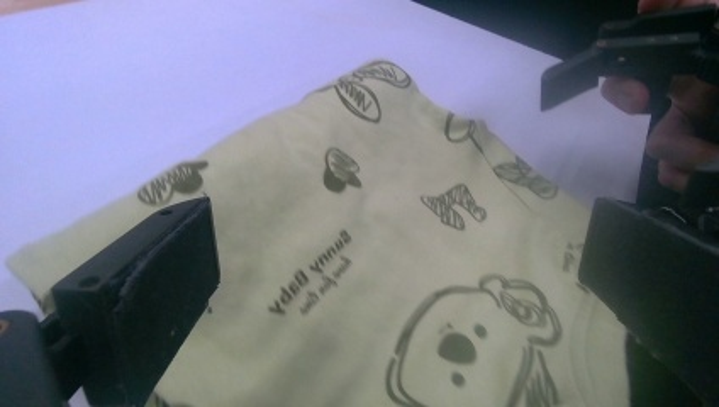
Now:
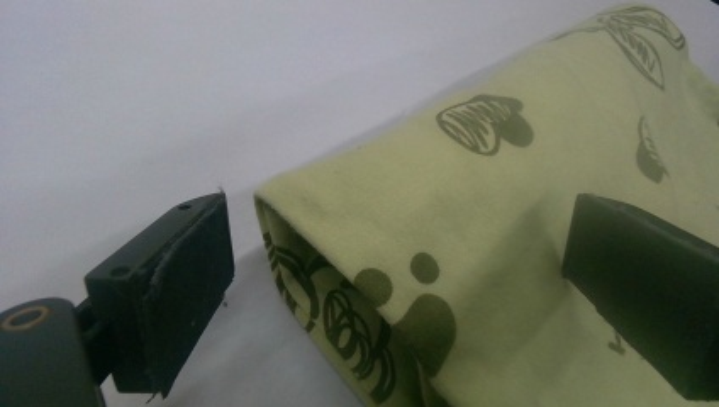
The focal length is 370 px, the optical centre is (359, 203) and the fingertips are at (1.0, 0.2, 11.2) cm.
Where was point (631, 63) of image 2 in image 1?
[346, 108]
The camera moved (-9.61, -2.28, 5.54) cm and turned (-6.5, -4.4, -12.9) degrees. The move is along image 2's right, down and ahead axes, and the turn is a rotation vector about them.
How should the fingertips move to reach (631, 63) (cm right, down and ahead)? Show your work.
Same point in image 1: (346, 108)
Lens distortion: small
Without the rotation = (346, 108) rotated by (6.5, 4.4, 12.9) degrees = (402, 64)
Disparity in x = 402 - 631 = -229 px
Pixels from centre = 402 - 359 = 43 px
Depth = (focal length * move right - pixels from centre * move ahead) / disparity = (370 * (-9.61) - 43 * 5.54) / (-229) = (-3555.7 - 238.22) / (-229) = -3793.92 / (-229) = 16.6 cm
Right of the camera: about 12.4 cm
Down from the camera: about -6.4 cm
From the fingertips = (right, down, depth) - fingertips = (12.4, -6.4, 16.6) - (1.0, 0.2, 11.2) = (11.4, -6.6, 5.4) cm
Would the fingertips close on that exact spot? no
